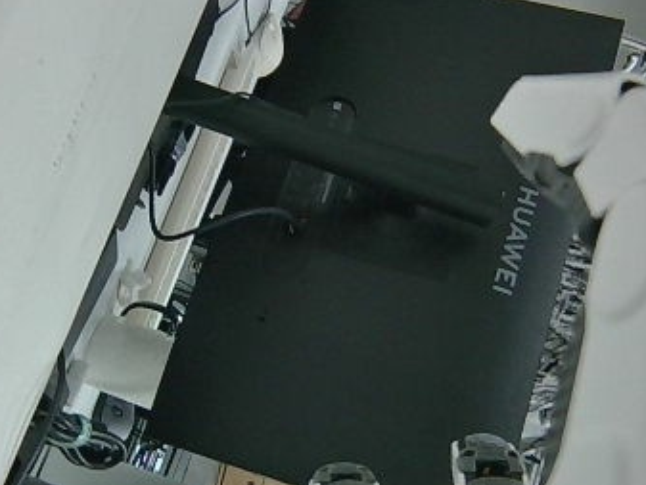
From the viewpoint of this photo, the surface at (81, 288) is 54.8 centimeters away.
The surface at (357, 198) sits 81.7 centimeters from the camera.
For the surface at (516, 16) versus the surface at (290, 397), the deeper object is the surface at (516, 16).
